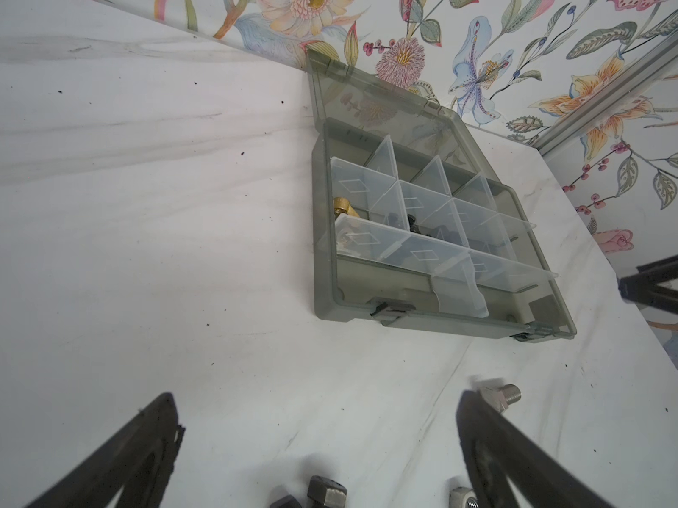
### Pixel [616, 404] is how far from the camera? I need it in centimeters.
38.4

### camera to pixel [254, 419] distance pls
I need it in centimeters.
19.0

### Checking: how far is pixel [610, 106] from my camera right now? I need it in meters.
0.622

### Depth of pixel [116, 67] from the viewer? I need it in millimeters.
259

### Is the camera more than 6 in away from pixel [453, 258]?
Yes

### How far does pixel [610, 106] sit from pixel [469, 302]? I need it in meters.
0.647

